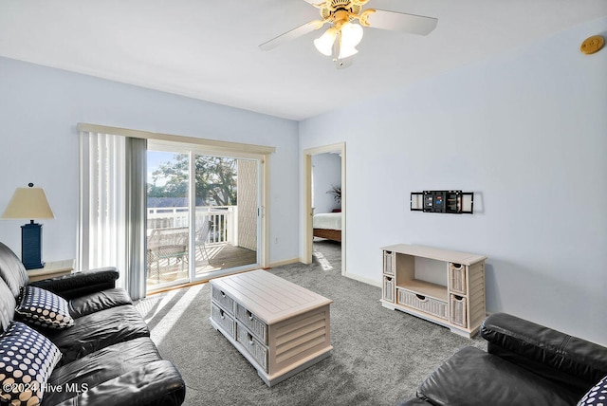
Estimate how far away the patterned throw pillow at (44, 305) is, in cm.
163.4
